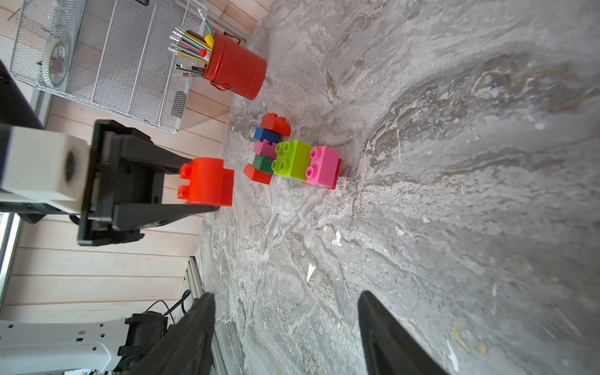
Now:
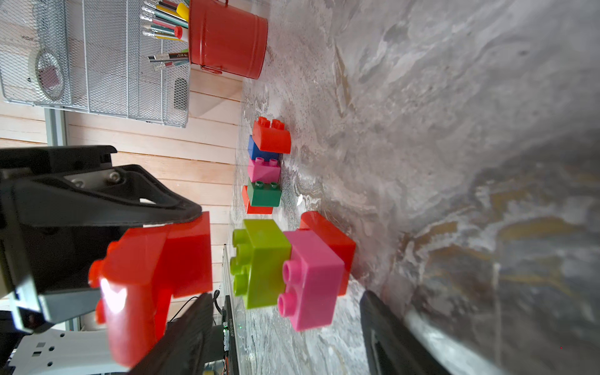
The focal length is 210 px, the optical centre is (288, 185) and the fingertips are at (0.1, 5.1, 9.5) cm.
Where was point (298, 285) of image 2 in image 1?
[318, 161]
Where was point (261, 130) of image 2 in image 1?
[272, 118]
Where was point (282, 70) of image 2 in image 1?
[282, 89]
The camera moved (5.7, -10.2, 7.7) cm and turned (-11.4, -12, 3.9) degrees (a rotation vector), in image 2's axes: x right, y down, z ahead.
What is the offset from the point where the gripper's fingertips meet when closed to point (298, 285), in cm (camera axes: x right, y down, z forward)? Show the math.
Same point in image 1: (318, 161)
Lens distortion: small
With the camera's turn undone = (318, 161) rotated by (11.4, 12, -3.9) degrees = (364, 111)
Parallax in y = 111 - 285 = -174 px
Pixels from centre = 111 - 185 = -74 px
Depth = (focal length * move down - pixels from centre * move ahead) / parallax = (210 * (-10.2) - (-74) * 7.7) / (-174) = (-2142 - (-569.8)) / (-174) = -1572.2 / (-174) = 9.0 cm
Right of the camera: about 0.4 cm
Down from the camera: about 4.0 cm
Offset = (right, down, depth) - fingertips = (0.4, 4.0, 9.0) - (0.1, 5.1, 9.5) = (0.3, -1.1, -0.5) cm
Between the fingers? maybe
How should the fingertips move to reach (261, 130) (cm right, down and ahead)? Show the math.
Same point in image 1: (272, 118)
Lens distortion: small, but non-square pixels can throw off triangulation
Depth: about 20.8 cm
Right of the camera: about -2.7 cm
Down from the camera: about -5.1 cm
Offset = (right, down, depth) - fingertips = (-2.7, -5.1, 20.8) - (0.1, 5.1, 9.5) = (-2.8, -10.2, 11.3) cm
Between the fingers? no
